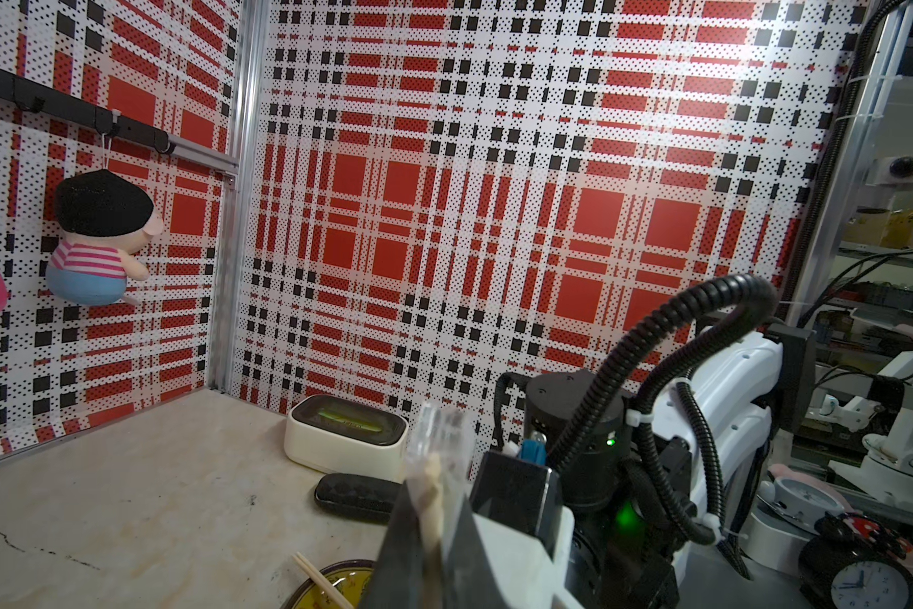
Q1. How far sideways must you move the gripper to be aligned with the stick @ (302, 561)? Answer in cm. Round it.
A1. It comes to 14 centimeters to the left.

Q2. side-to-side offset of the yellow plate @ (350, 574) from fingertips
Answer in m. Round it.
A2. 0.09 meters to the left to line up with the yellow plate @ (350, 574).

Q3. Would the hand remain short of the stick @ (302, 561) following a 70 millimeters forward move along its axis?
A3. Yep.

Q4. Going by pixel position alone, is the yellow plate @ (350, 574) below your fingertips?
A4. Yep.

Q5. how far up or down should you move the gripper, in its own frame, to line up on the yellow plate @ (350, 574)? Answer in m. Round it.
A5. In the tool frame, the vertical correction needed to align with the yellow plate @ (350, 574) is 0.34 meters down.

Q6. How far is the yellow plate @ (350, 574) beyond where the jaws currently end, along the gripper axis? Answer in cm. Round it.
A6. 15 centimeters more.

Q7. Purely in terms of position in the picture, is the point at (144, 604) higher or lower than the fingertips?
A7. The point at (144, 604) is lower in the picture.

